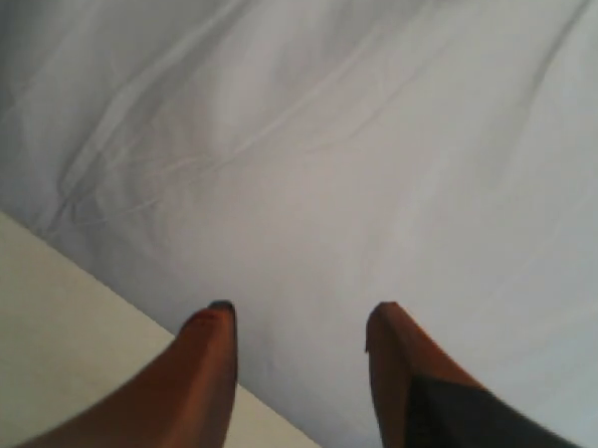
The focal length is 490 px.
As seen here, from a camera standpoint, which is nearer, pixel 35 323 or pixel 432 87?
pixel 35 323

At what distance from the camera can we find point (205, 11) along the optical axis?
572 mm

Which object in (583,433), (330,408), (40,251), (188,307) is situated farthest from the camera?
(583,433)

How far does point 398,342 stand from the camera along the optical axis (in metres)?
0.096

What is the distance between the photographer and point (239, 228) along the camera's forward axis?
2.387 feet

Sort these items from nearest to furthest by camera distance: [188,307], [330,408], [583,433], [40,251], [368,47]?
[40,251], [368,47], [188,307], [330,408], [583,433]

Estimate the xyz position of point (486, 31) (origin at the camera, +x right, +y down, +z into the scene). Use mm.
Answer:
(253, -259, 659)

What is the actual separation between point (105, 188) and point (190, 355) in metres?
0.623

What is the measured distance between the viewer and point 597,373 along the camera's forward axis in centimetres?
101.7

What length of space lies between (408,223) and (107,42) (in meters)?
0.494

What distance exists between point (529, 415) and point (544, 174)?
52.3 cm

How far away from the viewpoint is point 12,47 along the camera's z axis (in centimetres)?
55.8

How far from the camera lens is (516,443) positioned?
0.065 meters

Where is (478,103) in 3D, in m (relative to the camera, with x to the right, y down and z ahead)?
(0.259, -0.173, 0.709)

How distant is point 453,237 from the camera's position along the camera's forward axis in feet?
2.657

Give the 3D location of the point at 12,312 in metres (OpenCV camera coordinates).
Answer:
(-0.263, 0.081, 0.464)

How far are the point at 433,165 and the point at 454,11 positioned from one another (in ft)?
0.705

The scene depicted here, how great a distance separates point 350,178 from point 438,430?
662mm

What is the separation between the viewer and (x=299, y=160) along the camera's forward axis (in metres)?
0.692

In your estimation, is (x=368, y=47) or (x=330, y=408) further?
(x=330, y=408)

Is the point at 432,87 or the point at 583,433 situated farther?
the point at 583,433

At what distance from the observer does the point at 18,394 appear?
1.368 ft

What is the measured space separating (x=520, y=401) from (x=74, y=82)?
38.29 inches
